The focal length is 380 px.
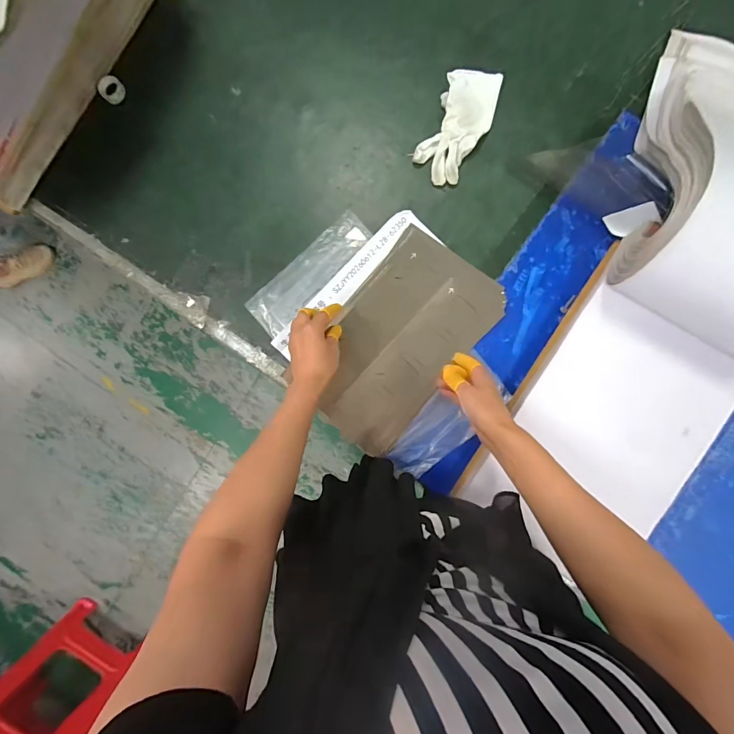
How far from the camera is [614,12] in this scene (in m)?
0.563

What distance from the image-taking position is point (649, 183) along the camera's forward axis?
1.784 ft

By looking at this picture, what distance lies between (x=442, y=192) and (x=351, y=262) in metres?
0.176

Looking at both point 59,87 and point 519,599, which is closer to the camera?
point 519,599

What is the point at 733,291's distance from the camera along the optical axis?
20.45 inches

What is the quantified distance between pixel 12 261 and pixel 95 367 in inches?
18.85

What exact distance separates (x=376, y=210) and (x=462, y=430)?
366 mm

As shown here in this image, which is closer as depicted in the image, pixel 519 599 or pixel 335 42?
pixel 519 599

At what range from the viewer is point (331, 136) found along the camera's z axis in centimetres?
59.6

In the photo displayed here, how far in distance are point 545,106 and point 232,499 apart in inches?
27.45

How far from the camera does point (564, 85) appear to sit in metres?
0.577

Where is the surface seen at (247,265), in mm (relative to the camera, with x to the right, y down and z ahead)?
(-189, -161, 602)

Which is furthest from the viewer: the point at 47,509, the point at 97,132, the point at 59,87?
the point at 47,509

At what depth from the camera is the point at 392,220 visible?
58.7 cm

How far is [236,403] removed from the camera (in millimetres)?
1414

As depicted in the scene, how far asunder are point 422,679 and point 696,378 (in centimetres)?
57.6

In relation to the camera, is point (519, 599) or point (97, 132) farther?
point (97, 132)

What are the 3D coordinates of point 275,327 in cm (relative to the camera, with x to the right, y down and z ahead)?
(-14.3, -6.3, 59.6)

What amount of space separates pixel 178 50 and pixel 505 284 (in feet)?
2.108

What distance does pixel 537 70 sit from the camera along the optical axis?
0.578m

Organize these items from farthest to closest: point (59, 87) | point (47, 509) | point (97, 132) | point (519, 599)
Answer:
point (47, 509) > point (97, 132) > point (59, 87) > point (519, 599)

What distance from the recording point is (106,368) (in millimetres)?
1478

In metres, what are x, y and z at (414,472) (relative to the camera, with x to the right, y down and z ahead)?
(0.074, 0.162, 0.585)
